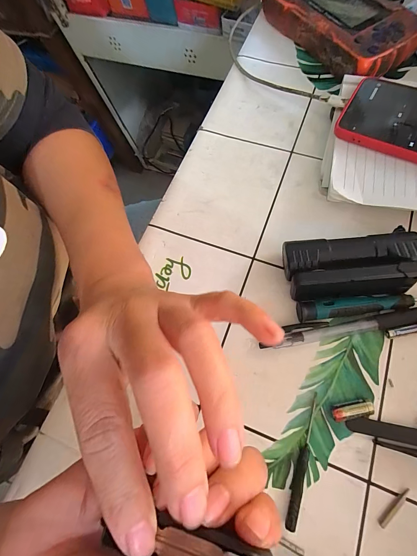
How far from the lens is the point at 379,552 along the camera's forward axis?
0.602 ft

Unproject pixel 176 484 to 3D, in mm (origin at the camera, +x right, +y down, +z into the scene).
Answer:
(-9, 62, 97)

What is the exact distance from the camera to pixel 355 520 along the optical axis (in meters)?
0.189

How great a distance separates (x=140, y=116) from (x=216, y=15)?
574 millimetres

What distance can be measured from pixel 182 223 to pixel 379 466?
0.761 feet

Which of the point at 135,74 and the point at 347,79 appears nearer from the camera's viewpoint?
the point at 347,79

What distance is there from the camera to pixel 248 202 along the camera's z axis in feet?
0.836

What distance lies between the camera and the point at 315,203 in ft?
0.796

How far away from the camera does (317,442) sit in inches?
7.95

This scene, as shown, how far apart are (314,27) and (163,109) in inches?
34.32

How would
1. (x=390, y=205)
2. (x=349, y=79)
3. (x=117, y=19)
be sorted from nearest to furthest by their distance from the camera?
(x=390, y=205) → (x=349, y=79) → (x=117, y=19)

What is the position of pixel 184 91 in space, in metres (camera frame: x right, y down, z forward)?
(-0.078, -0.647, 0.894)

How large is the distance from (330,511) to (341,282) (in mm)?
145

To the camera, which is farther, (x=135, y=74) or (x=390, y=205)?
(x=135, y=74)

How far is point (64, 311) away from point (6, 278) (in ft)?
0.370

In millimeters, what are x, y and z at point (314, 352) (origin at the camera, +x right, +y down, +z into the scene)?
(82, 54, 214)

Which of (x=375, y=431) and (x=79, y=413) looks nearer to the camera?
(x=79, y=413)

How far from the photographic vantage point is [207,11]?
0.484 m

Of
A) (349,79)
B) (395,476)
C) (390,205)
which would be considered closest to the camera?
(395,476)

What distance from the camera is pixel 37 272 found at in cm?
22.2

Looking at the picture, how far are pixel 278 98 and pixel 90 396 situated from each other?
31.6 cm

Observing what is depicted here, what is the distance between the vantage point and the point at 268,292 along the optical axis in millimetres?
232

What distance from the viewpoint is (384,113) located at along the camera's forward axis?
21.9 centimetres
